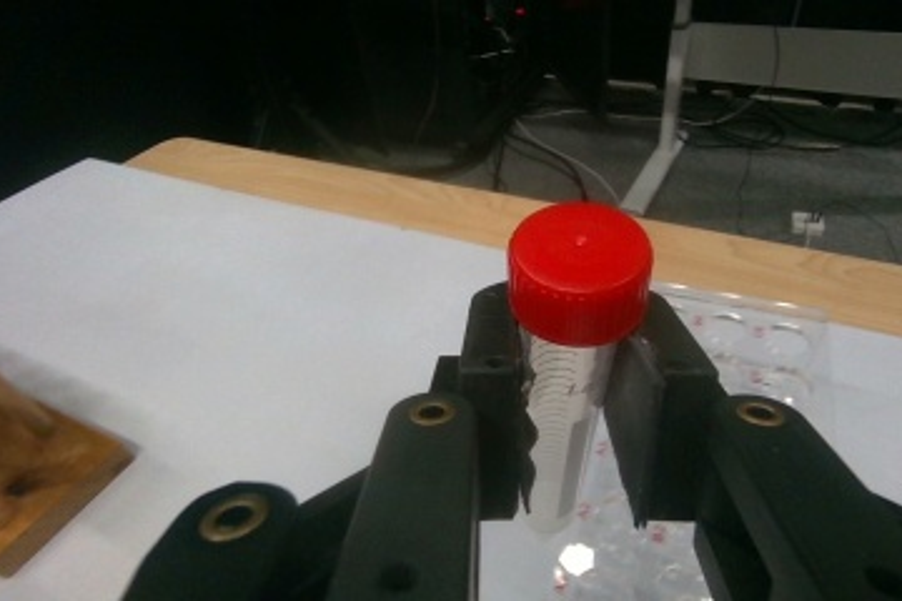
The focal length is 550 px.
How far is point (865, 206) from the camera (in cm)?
143.3
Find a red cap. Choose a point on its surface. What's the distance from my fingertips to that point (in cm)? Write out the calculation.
Where the fingertips would meet: at (553, 331), depth ≈ 11.2 cm
Red cap: at (580, 249), depth ≈ 7.0 cm
Forward = object depth - fingertip depth = 7.0 - 11.2 = -4.2 cm
Right of the fingertips ≈ 0.0 cm
Down from the fingertips ≈ -1.3 cm
Total distance = √(forward² + right² + down²) = √((-4.2)² + 0.0² + (-1.3)²) = 4.4 cm
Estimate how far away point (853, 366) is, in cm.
29.2
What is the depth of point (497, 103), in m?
1.823
